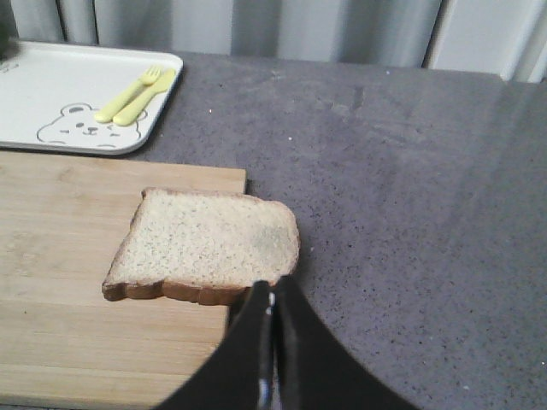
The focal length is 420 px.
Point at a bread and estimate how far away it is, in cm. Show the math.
Position in the image: (194, 247)
Edge pixels: (122, 243), (298, 251)
Apparent size = √((298 − 122)² + (251 − 243)²) = 176 px
Actual size ≈ 13.6 cm
Distance = focal length × actual size / apparent size = 420 × 13.6 / 176 = 32.5 cm
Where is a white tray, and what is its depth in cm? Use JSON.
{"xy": [54, 84], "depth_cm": 56.3}
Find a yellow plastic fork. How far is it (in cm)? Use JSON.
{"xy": [105, 114], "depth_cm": 50.3}
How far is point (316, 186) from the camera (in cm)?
44.4
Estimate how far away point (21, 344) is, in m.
0.275
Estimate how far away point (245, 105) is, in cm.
56.7
